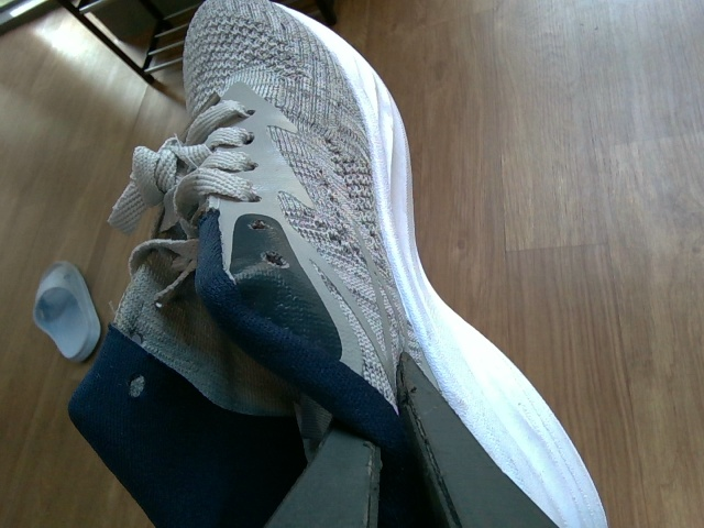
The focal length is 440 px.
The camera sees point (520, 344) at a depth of 504 millimeters.
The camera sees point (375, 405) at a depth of 75 millimeters.
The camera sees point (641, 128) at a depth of 541 millimeters.
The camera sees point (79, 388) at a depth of 109 millimeters.
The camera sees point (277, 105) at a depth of 141 millimeters.
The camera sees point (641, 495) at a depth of 419 millimeters.
